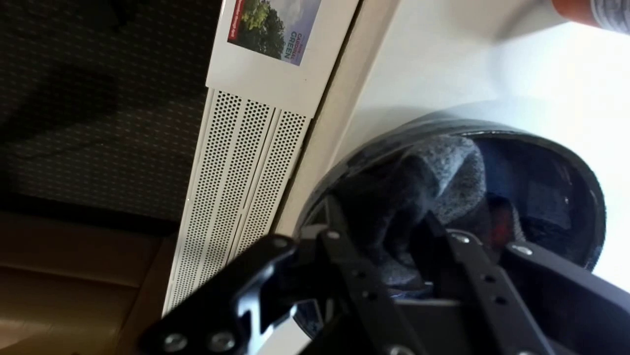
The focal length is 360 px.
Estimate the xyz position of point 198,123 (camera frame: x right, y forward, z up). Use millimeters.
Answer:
(-342, 1054, 164)

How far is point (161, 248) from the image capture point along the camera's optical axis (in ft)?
3.592

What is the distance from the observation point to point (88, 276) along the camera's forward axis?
96.9 cm

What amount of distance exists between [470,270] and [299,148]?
0.333 metres

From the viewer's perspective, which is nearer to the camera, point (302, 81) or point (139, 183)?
point (302, 81)

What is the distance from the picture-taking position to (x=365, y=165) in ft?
0.604

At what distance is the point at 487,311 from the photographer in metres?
0.084

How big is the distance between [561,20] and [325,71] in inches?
8.51

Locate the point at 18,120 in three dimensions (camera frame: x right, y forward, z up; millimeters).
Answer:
(-832, 1014, 166)

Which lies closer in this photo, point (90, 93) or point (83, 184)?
point (90, 93)

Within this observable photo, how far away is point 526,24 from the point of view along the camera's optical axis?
0.637ft

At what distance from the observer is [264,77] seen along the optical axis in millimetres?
376

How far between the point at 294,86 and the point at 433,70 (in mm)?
201

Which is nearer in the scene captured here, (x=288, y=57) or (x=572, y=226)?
(x=572, y=226)

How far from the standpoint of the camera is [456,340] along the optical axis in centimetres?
8.4

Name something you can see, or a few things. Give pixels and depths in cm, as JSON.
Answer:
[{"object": "dark bowl", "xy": [546, 194], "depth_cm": 22.7}, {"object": "black sock", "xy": [428, 182], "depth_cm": 15.8}]

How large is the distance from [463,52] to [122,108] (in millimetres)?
1041

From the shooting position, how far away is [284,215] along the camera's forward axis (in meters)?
0.475
